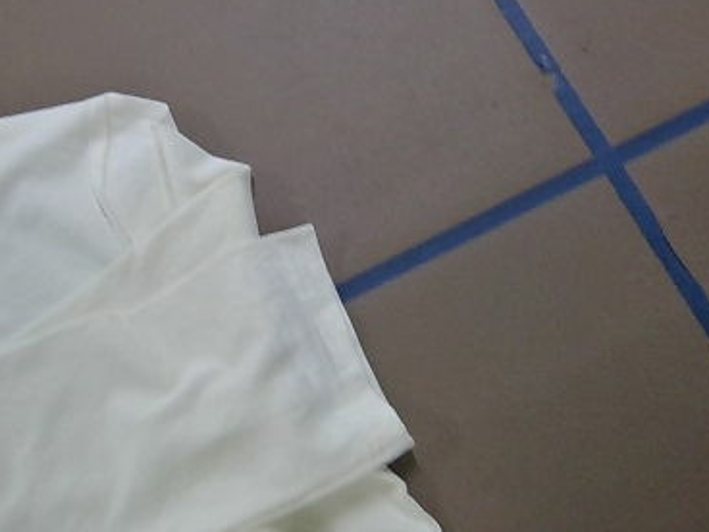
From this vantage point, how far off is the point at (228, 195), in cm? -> Around 45.2cm.
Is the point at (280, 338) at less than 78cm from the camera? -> yep
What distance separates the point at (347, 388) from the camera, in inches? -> I'd say 16.6in.
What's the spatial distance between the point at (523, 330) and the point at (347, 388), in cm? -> Close to 8.7cm.
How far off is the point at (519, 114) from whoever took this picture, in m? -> Estimated at 0.454m.
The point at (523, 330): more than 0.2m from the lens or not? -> yep
